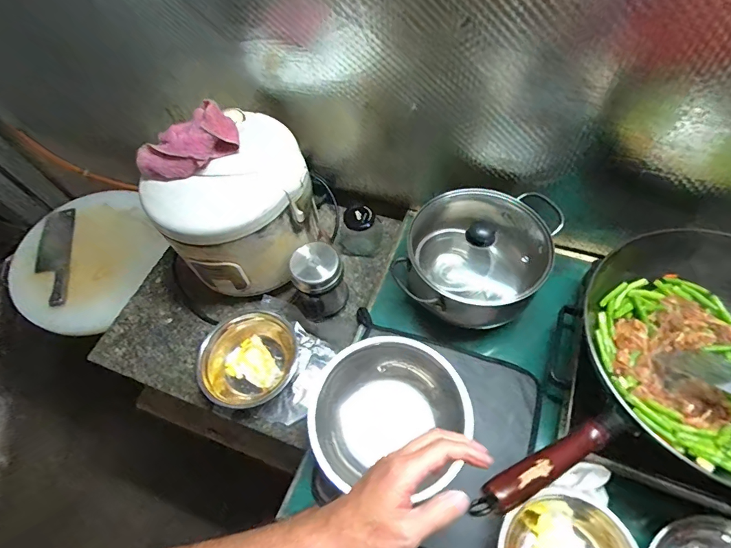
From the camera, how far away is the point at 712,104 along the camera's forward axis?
514 mm

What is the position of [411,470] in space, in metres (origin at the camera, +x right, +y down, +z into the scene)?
(0.039, 0.164, 0.349)

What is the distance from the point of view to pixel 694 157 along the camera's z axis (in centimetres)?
57.1

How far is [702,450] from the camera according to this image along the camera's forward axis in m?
0.503

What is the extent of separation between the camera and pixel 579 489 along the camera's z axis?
53.3 centimetres

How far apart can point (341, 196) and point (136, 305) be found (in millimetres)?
472

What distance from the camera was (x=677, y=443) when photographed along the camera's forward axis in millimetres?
509

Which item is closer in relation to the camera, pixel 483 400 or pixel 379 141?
pixel 483 400

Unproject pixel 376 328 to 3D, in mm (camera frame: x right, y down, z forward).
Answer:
(18, 94, 723)

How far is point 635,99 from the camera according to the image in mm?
546

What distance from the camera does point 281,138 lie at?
0.681m

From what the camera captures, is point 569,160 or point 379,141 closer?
point 569,160

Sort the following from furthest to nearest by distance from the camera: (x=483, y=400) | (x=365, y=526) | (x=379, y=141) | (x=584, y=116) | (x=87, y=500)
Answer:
(x=87, y=500) → (x=379, y=141) → (x=483, y=400) → (x=584, y=116) → (x=365, y=526)

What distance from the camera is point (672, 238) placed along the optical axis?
606 mm

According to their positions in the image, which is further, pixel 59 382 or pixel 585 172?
pixel 59 382

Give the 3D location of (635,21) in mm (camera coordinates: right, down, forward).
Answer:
(304, -285, 471)

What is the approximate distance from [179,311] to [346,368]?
384 mm

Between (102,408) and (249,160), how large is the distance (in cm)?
142.4

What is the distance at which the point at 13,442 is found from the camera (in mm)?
1514

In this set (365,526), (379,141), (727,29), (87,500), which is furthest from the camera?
(87,500)

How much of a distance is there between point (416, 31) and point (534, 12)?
15.0 cm

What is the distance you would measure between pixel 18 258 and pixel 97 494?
105.3cm

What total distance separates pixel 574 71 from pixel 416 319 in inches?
17.87
